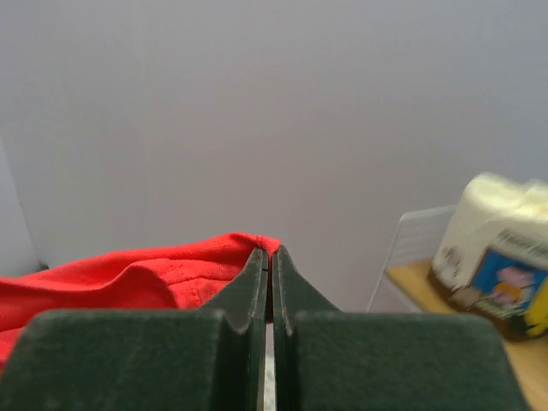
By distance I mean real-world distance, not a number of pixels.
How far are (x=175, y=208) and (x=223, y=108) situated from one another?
0.240 meters

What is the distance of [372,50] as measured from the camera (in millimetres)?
470

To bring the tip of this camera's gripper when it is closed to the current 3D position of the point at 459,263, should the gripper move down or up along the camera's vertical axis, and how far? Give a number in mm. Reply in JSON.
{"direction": "down", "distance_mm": 33}

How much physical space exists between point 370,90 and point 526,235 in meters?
0.301

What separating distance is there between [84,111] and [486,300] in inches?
29.36

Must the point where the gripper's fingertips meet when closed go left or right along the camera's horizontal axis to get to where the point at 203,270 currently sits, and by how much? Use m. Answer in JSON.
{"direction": "left", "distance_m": 0.033}

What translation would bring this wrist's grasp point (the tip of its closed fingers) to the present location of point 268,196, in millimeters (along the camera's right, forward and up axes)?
(-9, 466, 42)

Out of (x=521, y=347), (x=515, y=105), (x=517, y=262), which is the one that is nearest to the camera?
(x=517, y=262)

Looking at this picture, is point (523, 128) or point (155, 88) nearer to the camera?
point (523, 128)

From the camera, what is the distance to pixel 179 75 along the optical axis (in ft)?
1.909

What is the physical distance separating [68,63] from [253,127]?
396 mm

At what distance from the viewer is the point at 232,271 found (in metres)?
0.164

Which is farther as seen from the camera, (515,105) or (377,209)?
(377,209)

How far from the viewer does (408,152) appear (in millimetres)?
506

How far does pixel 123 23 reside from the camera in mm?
578

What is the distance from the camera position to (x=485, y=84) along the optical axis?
0.441 meters

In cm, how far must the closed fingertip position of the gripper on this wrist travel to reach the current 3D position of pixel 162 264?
5.5

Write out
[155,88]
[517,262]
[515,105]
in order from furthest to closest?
1. [155,88]
2. [515,105]
3. [517,262]

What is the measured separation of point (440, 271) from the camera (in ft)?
1.143

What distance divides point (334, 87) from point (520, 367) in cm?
40.6

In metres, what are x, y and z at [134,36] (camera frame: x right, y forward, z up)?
(-0.243, 0.581, 0.301)

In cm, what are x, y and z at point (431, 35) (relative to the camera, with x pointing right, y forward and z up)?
(20.7, 44.0, 23.0)

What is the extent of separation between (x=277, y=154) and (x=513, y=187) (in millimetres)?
347

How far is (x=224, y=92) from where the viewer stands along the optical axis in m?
0.566

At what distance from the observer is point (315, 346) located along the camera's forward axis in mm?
32

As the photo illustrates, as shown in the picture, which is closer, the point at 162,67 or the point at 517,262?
the point at 517,262

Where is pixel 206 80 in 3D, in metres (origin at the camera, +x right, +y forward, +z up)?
(-0.115, 0.569, 0.218)
